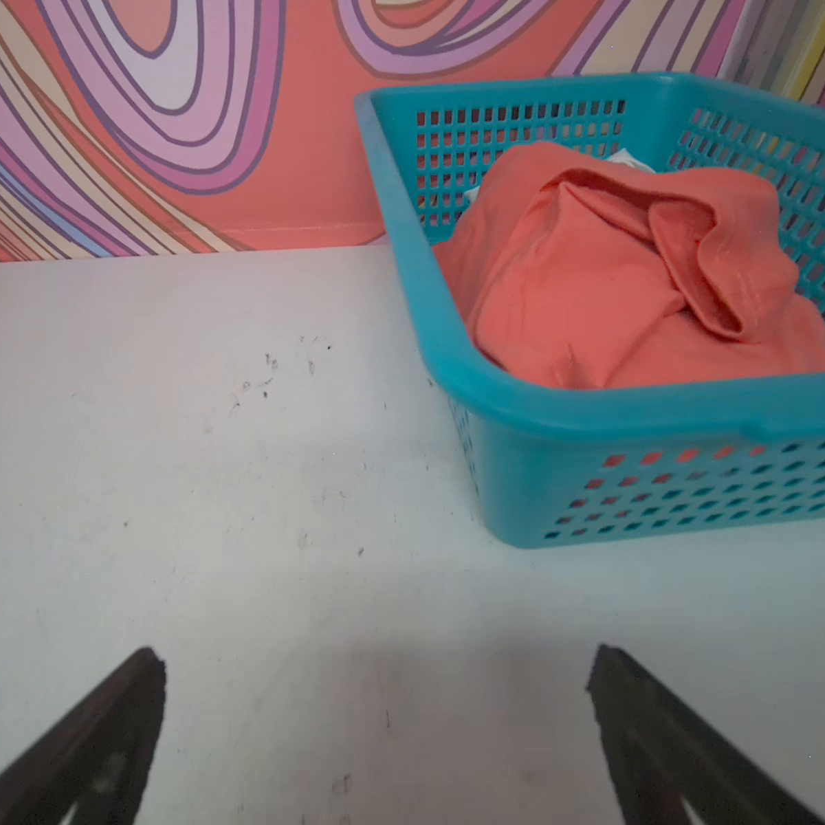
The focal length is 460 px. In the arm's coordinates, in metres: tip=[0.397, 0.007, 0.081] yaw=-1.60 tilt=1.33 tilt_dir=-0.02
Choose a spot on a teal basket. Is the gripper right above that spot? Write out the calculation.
Teal basket: pixel (738, 465)
Spot straight below the gripper: (378, 775)
Offset right in the image ≈ 0.116 m
Offset up in the image ≈ 0.060 m
Image right, in the arm's axes = (cos(yaw), sin(yaw)) = (cos(-1.60), sin(-1.60)) = (-0.029, -1.000)
Image up, in the arm's axes = (-sin(yaw), cos(yaw)) = (1.000, -0.029)
Move = offset right × image right + offset up × image up = 0.116 × (-0.029, -1.000) + 0.060 × (1.000, -0.029) = (0.057, -0.118) m
Goal = tip + move = (0.397, 0.007) + (0.057, -0.118) = (0.454, -0.111) m
Distance to move = √(0.057² + (-0.118)²) = 0.131 m
Lined up (within 0.02 m)? 0.131 ≥ 0.02, so no
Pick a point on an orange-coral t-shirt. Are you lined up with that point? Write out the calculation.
Orange-coral t-shirt: pixel (617, 300)
Spot straight below the gripper: (378, 775)
Offset right in the image ≈ 0.102 m
Offset up in the image ≈ 0.132 m
Image right, in the arm's axes = (cos(yaw), sin(yaw)) = (cos(-1.60), sin(-1.60)) = (-0.029, -1.000)
Image up, in the arm's axes = (-sin(yaw), cos(yaw)) = (1.000, -0.029)
Move = offset right × image right + offset up × image up = 0.102 × (-0.029, -1.000) + 0.132 × (1.000, -0.029) = (0.129, -0.106) m
Goal = tip + move = (0.397, 0.007) + (0.129, -0.106) = (0.526, -0.099) m
Distance to move = √(0.129² + (-0.106)²) = 0.167 m
Lined up (within 0.02 m)? 0.167 ≥ 0.02, so no
